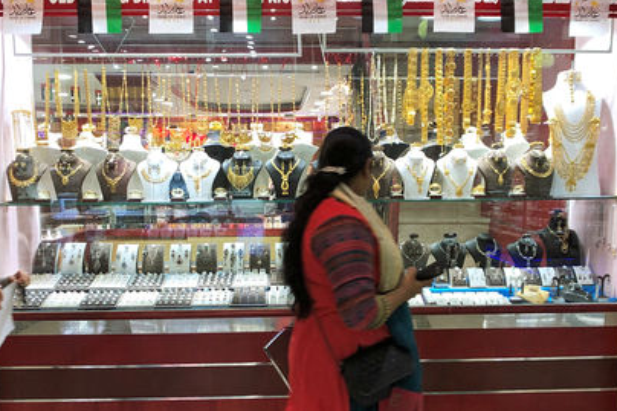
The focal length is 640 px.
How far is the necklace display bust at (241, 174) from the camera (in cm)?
350.2
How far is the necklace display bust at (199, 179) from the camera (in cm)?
354.7
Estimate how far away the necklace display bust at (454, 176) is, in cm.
352.9
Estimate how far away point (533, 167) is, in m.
3.54
